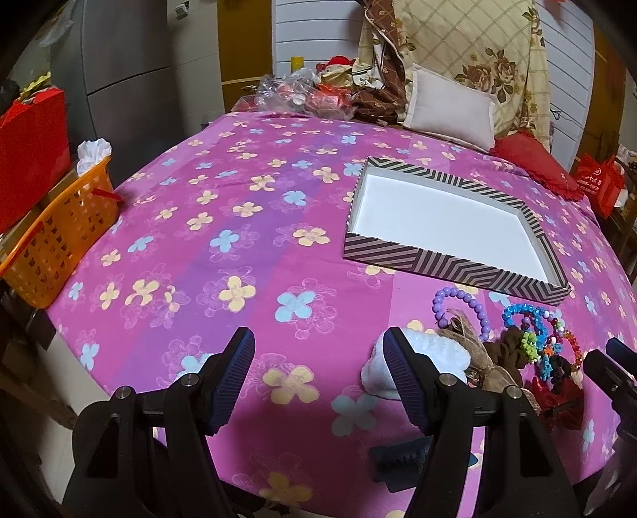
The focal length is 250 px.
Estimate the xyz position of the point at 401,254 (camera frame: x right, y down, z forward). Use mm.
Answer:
(86, -14, 246)

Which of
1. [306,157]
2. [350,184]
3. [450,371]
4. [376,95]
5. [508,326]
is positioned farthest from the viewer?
[376,95]

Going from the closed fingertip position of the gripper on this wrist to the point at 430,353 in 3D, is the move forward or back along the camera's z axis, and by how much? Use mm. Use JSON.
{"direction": "forward", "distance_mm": 28}

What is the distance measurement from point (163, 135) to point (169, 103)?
0.193m

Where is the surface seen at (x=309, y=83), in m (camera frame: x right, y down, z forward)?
(-0.038, -0.774, 0.821)

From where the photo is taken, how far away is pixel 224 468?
0.129 meters

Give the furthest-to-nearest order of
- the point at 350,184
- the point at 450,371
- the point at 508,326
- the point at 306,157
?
1. the point at 306,157
2. the point at 350,184
3. the point at 508,326
4. the point at 450,371

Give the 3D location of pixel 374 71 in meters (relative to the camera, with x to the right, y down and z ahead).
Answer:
(0.236, -0.829, 0.771)

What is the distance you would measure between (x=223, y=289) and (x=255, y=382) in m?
0.107

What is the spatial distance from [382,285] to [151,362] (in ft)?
0.817

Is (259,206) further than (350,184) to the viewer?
No

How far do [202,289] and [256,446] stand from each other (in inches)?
6.63

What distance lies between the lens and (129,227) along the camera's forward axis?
32.0 centimetres

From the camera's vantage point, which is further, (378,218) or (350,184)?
(350,184)

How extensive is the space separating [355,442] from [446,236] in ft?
0.913

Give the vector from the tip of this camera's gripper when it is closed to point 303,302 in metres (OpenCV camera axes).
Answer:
(-0.015, -0.001, 0.105)

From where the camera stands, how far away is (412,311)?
23.0 centimetres

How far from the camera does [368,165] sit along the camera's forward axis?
40.3cm

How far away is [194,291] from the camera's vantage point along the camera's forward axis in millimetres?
241

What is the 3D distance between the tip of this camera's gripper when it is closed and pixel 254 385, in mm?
94

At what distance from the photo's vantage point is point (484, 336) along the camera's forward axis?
0.199m

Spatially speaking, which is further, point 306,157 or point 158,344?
point 306,157

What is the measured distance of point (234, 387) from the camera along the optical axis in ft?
0.276

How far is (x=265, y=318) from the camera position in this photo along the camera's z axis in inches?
8.80

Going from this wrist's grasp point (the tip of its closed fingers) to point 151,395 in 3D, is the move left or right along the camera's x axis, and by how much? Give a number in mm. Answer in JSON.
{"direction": "left", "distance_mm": 58}

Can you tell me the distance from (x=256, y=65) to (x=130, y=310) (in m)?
1.355

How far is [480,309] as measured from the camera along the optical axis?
222 mm
